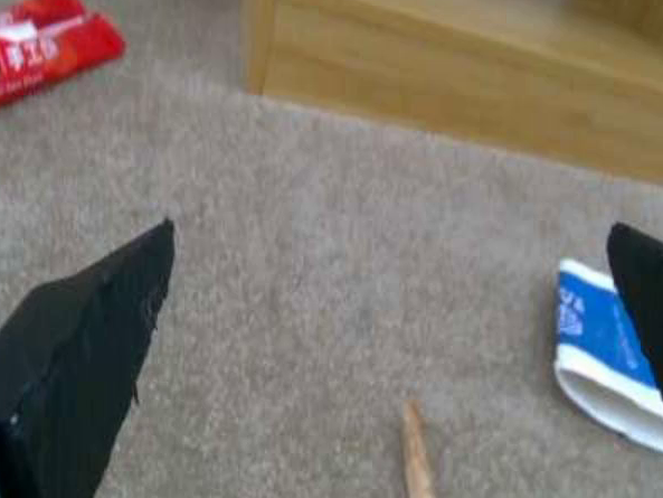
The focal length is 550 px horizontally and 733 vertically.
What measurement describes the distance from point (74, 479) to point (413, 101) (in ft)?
1.75

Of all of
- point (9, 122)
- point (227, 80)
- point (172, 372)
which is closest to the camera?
point (172, 372)

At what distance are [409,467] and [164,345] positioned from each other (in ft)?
0.54

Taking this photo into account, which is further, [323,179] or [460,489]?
[323,179]

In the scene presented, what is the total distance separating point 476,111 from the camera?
0.60 meters

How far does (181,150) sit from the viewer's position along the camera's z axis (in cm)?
47.2

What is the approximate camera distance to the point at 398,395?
374 millimetres

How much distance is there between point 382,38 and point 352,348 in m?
0.26

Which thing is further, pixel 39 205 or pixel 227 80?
pixel 227 80

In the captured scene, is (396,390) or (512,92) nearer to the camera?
(396,390)

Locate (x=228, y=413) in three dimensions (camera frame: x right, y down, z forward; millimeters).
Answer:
(-62, 74, 331)

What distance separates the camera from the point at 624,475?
38.0 cm

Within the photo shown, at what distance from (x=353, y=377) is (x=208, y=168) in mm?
192

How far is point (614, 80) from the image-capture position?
61.1 cm

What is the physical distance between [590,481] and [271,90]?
0.39m

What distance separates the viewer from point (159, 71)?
0.54 meters

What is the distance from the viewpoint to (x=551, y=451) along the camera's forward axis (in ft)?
1.24

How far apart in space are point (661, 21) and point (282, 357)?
27.69 inches

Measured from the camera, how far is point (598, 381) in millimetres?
377

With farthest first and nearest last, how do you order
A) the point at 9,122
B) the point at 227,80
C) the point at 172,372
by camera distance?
the point at 227,80, the point at 9,122, the point at 172,372

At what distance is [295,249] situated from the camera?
435 mm

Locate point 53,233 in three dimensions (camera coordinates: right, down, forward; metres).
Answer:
(-0.192, -0.008, 0.378)

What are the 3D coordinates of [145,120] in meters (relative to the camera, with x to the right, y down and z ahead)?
(-0.164, -0.086, 0.484)
